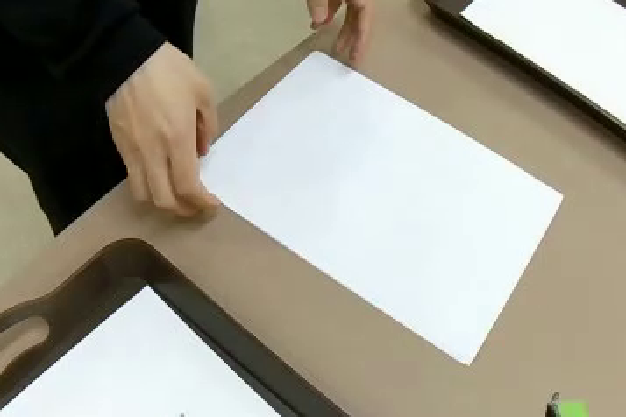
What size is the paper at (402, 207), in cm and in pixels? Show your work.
Real size ≈ 30.0 cm
Edges: (251, 109), (517, 283)
Size in pixels = sqrt((517 - 251)^2 + (283 - 109)^2) = 318 px
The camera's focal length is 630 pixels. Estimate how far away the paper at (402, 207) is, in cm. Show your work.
Depth = focal length * real size / size in pixels = 630 * 30.0 / 318 = 59.4 cm
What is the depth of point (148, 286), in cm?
49.8
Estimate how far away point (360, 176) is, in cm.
58.4
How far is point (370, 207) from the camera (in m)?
0.568
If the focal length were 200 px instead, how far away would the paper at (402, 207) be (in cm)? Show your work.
Depth = focal length * real size / size in pixels = 200 * 30.0 / 318 = 18.9 cm
